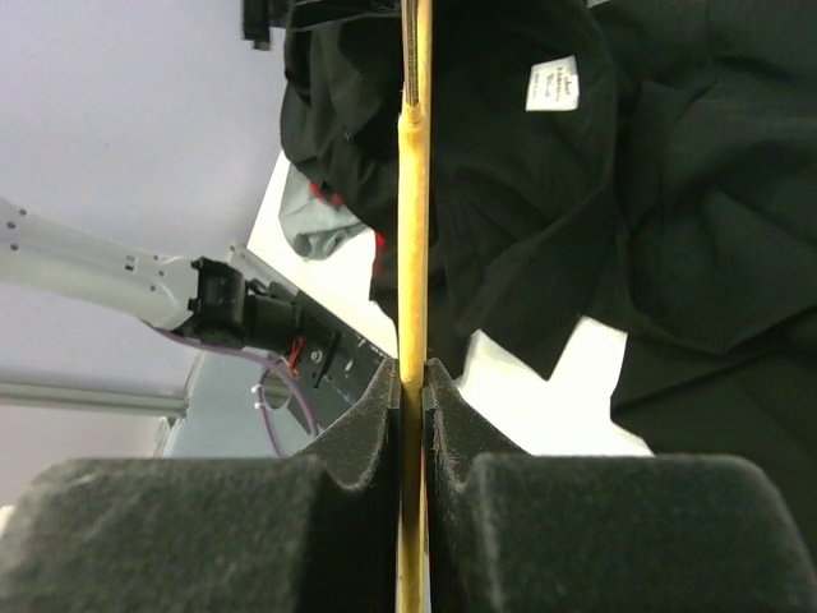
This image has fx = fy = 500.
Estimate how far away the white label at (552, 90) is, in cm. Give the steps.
Real span ≈ 3.2 cm
Endpoints: (552, 61), (552, 110)
Span in the image = 110 − 61 = 49 px
Depth = focal length × real span / span in the image = 500 × 3.2 / 49 = 32.7 cm
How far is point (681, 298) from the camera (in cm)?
28.0
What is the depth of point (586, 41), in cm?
29.8
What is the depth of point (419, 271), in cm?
11.8
